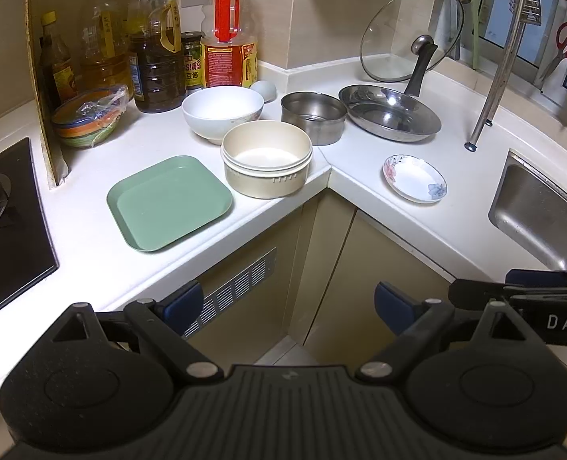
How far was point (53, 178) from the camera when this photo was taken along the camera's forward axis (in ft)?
1.164

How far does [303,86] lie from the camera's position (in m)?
0.578

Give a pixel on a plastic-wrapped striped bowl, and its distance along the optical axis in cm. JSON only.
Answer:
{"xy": [89, 116], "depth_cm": 36.8}

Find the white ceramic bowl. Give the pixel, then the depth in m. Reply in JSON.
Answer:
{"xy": [222, 111], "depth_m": 0.453}

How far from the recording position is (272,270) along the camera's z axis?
0.543 metres

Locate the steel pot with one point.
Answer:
(314,116)

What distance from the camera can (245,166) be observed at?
328 millimetres

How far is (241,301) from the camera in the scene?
527mm

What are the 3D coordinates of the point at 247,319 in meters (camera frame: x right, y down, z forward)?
(-0.076, 0.191, 0.613)

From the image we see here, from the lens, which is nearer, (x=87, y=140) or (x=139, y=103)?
(x=87, y=140)

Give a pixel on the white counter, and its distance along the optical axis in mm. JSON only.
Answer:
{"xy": [97, 247], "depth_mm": 297}

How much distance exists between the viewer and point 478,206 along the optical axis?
1.307ft

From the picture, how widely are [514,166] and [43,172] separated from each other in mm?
1010

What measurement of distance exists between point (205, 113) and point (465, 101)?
2.349 feet

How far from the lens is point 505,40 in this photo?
58.8 cm

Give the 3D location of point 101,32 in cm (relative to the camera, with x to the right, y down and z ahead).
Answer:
(-35.0, -36.6, 38.9)

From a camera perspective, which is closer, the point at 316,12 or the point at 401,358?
the point at 401,358

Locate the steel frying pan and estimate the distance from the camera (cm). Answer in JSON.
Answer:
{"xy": [391, 112], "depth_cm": 53.3}

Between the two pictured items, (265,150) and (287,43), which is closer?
(265,150)

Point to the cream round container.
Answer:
(267,160)

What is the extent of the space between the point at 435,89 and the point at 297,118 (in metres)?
0.579

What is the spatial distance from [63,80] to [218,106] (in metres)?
0.327

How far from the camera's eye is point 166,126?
1.539 feet
